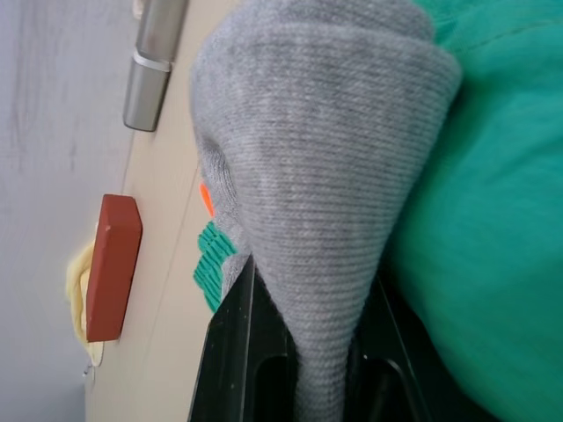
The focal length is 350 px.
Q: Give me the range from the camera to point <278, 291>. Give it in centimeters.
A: The camera sees point <278, 291> at a depth of 5.9 cm.
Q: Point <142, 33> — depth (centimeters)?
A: The estimated depth of point <142, 33> from the camera is 44.6 cm.
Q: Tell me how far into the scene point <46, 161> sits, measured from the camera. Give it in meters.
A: Looking through the camera, point <46, 161> is about 0.636 m away.
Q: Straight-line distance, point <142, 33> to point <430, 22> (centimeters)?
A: Measured point to point, point <142, 33> and point <430, 22> are 47.9 cm apart.
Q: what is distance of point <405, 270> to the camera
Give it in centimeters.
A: Point <405, 270> sits 6.3 cm from the camera.
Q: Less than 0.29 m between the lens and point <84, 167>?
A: No
